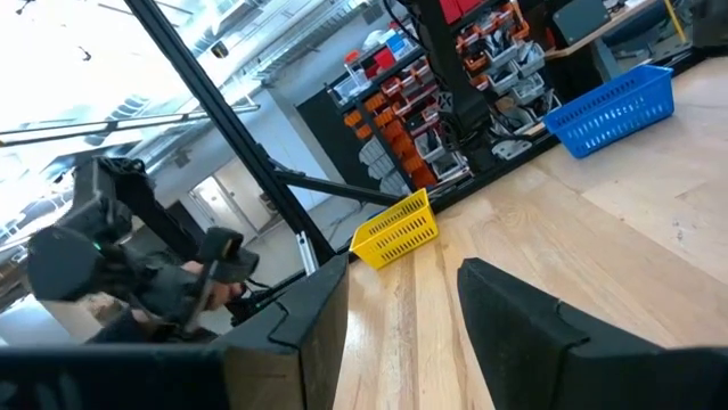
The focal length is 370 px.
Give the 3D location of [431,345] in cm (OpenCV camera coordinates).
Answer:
(6.8, 14.3, 37.4)

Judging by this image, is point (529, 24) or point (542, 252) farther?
point (529, 24)

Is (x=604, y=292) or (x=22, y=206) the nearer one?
(x=604, y=292)

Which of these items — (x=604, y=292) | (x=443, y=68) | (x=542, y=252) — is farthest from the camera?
(x=443, y=68)

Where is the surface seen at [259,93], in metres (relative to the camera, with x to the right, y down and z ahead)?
(-1.263, -1.336, 4.475)

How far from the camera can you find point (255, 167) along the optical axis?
710 mm

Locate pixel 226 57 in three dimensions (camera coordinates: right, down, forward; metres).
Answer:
(-1.430, -1.528, 3.848)

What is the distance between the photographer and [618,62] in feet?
6.999

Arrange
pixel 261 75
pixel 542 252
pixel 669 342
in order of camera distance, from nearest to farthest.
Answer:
pixel 669 342
pixel 542 252
pixel 261 75

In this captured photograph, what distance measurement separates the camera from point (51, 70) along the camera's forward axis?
303.3 cm

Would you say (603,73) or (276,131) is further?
(276,131)

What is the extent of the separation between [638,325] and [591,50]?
2300 millimetres

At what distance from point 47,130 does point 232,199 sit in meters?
1.888

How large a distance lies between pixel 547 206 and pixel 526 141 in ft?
0.762

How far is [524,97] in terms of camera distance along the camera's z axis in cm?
206.5

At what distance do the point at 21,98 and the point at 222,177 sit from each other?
6.373 ft

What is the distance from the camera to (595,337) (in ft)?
0.196

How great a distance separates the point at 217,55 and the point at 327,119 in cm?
136.1

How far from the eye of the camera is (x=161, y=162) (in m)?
4.428

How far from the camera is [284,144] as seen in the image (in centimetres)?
457.8

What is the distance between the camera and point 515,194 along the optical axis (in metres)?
0.569

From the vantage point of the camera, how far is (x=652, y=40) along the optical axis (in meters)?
2.041
